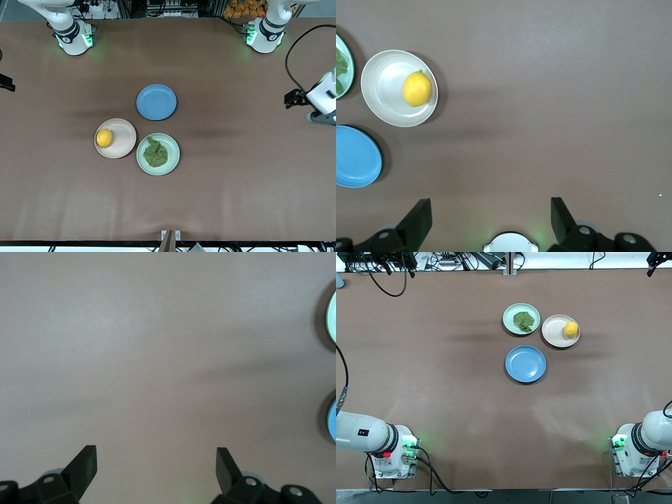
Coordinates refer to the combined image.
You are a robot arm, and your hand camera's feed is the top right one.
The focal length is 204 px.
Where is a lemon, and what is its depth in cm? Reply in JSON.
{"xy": [416, 88], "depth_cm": 48.1}
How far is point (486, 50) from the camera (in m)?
0.514
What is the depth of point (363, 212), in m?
0.668
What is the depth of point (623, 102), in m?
0.547
